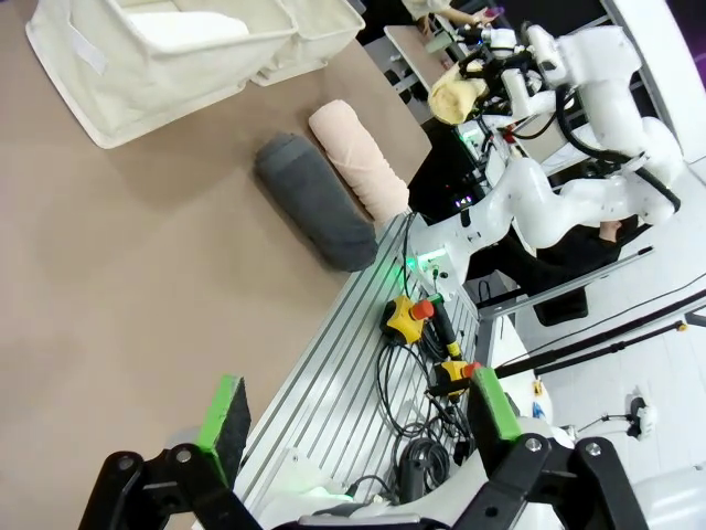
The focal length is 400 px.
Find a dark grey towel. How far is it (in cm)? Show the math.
Location: (295, 171)
Edges: (269, 142), (371, 263)
Apparent size = sqrt((371 - 269)**2 + (263 - 142)**2) = 158 px
True size ~ 20.6 cm
Depth = focal length * true size / apparent size = 400 * 20.6 / 158 = 52.2 cm
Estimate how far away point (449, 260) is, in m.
1.013
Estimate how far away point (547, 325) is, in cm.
253.9
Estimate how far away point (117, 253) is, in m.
0.323
